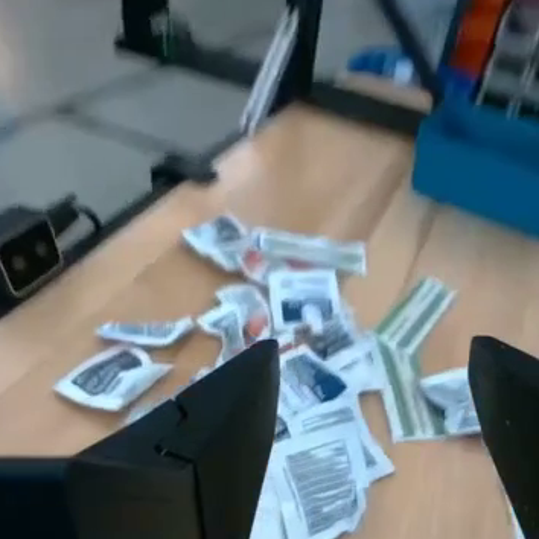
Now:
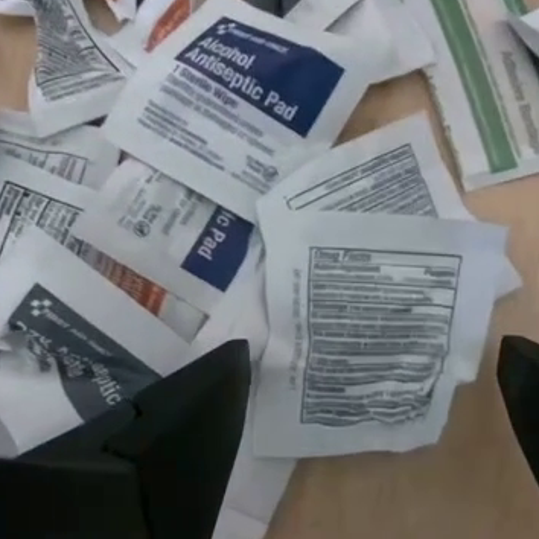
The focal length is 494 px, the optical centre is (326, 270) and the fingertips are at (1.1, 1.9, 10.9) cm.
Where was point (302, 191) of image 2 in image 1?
[309, 418]
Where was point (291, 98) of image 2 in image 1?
[325, 389]
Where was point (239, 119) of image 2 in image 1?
[303, 393]
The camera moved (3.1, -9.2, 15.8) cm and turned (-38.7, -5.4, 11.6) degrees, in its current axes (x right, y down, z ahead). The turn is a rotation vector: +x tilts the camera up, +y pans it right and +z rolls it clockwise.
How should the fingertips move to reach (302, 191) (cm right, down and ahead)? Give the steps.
Same point in image 1: (309, 418)
Lens distortion: small
Without the rotation = (309, 418) rotated by (38.7, 5.4, -11.6) degrees = (353, 68)
Shift in y = 68 - 191 = -123 px
Pixels from centre = 68 - 270 = -202 px
Depth = (focal length · move down - pixels from centre · move ahead) / shift = (494 · (-9.2) - (-202) · 15.8) / (-123) = (-4544.8 - (-3191.6)) / (-123) = -1353.2 / (-123) = 11.0 cm
Right of the camera = (x - centre x) · depth / focal length = (302 - 326) · 11.0 / 494 = -0.5 cm
Down from the camera = (y - centre y) · depth / focal length = (191 - 270) · 11.0 / 494 = -1.8 cm
From the fingertips = (right, down, depth) - fingertips = (-0.5, -1.8, 11.0) - (1.1, 1.9, 10.9) = (-1.6, -3.7, 0.1) cm
Between the fingers? no
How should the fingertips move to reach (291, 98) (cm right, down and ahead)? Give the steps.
Same point in image 1: (325, 389)
Lens distortion: small
Without the rotation = (325, 389) rotated by (38.7, 5.4, -11.6) degrees = (364, 32)
Shift in x = 364 - 291 = 73 px
Pixels from centre = 364 - 326 = 38 px
Depth = (focal length · move right - pixels from centre · move ahead) / shift = (494 · 3.1 - 38 · 15.8) / 73 = (1531.4 - 600.4) / 73 = 931 / 73 = 12.8 cm
Right of the camera = (x - centre x) · depth / focal length = (291 - 326) · 12.8 / 494 = -0.9 cm
Down from the camera = (y - centre y) · depth / focal length = (98 - 270) · 12.8 / 494 = -4.5 cm
From the fingertips = (right, down, depth) - fingertips = (-0.9, -4.5, 12.8) - (1.1, 1.9, 10.9) = (-2.0, -6.4, 1.9) cm
Between the fingers? no
